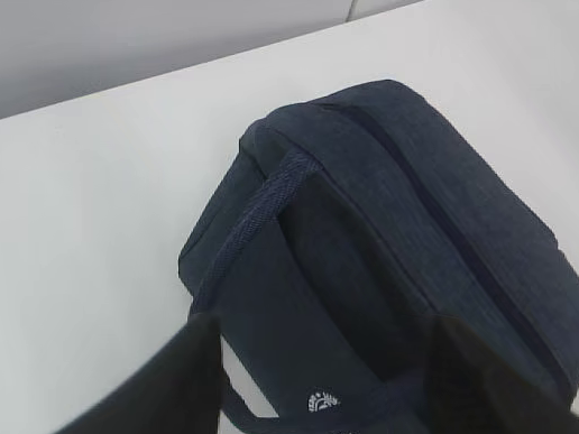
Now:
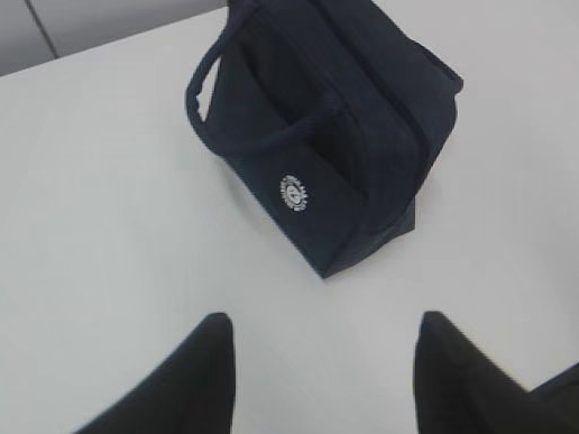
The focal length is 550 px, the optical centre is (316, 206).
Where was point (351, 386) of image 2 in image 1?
out of view
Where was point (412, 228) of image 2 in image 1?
hidden
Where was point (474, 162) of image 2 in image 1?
hidden
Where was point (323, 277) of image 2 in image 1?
out of view
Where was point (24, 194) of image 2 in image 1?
out of view
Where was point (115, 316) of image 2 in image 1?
out of view
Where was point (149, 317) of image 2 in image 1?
out of view
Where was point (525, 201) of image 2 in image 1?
out of view
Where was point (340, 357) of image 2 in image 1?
out of view
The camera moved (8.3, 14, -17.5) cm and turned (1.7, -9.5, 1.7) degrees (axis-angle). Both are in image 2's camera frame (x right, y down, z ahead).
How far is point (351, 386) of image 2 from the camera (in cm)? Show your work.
Match in image 1: out of view, so can't triangulate
Estimated depth ~ 48.0 cm
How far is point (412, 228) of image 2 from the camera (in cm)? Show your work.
Match in image 1: hidden, so can't triangulate
Estimated depth ~ 55.0 cm
